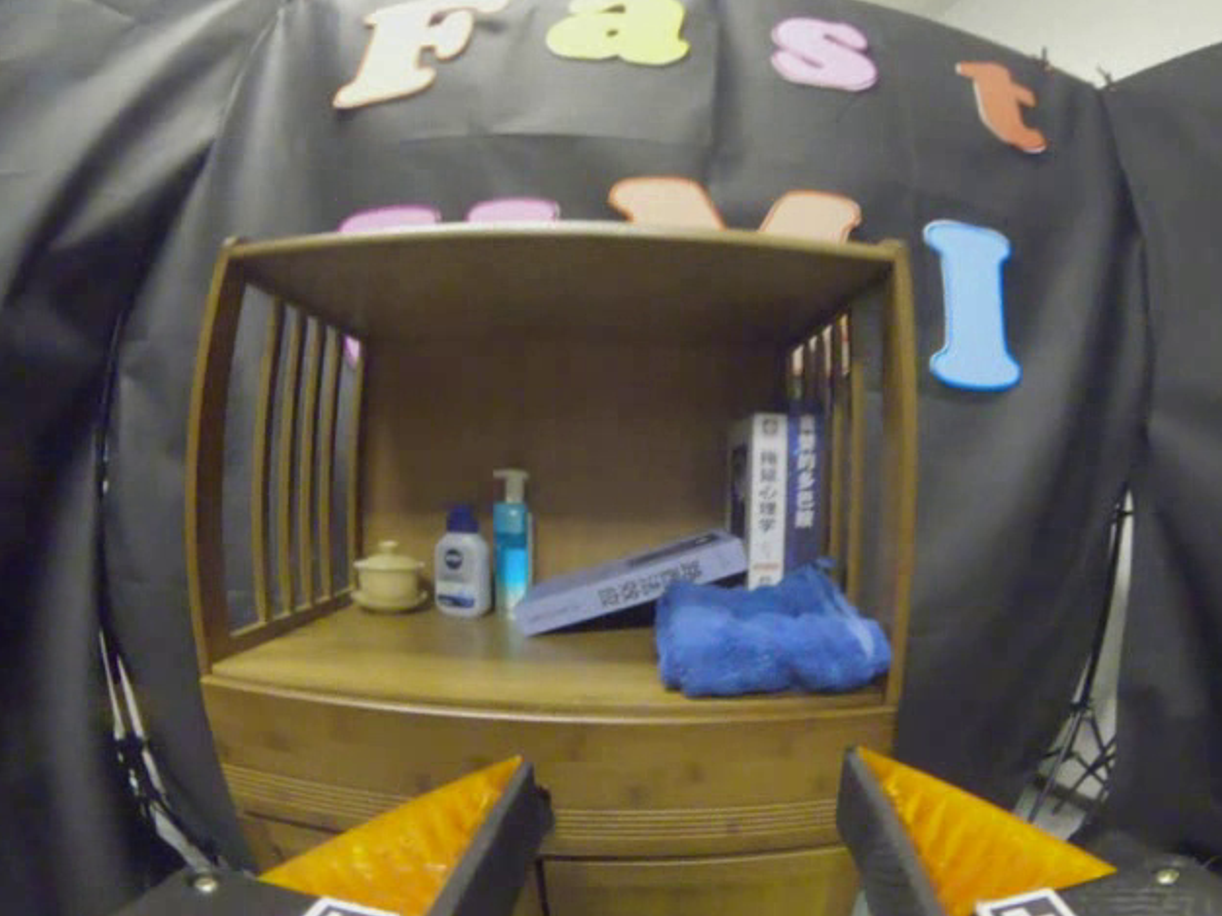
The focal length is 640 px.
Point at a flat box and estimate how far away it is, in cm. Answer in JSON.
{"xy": [626, 583], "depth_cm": 65.1}
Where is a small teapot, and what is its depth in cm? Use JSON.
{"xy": [388, 577], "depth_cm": 66.0}
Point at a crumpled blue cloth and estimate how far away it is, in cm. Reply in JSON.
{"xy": [770, 634], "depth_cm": 45.6}
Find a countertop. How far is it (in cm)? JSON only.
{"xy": [466, 663], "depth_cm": 50.9}
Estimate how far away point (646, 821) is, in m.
0.434
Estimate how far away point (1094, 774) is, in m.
1.088
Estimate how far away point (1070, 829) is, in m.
1.107
